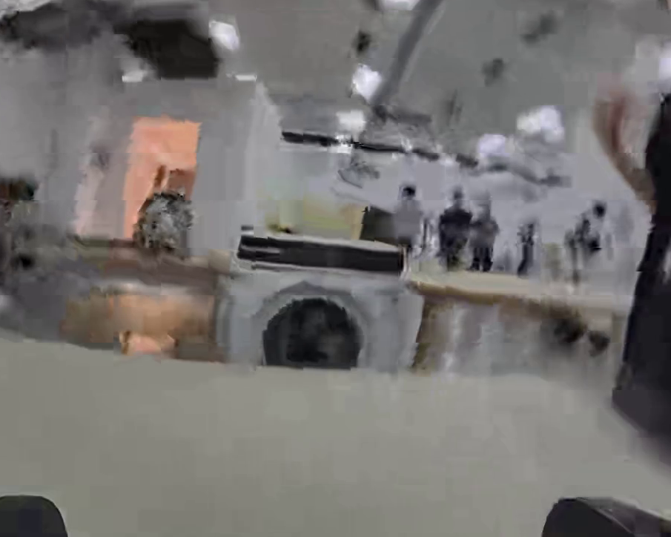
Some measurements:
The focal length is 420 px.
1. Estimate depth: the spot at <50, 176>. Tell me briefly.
Maybe 5.09 m.
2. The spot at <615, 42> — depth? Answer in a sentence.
The spot at <615, 42> sits about 5.21 m away.
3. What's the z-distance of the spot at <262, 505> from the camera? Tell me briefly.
Estimated at 0.44 m.
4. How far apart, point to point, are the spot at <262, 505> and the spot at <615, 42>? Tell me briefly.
Close to 7.69 m.
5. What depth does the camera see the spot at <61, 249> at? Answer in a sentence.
I'd estimate 1.49 m.
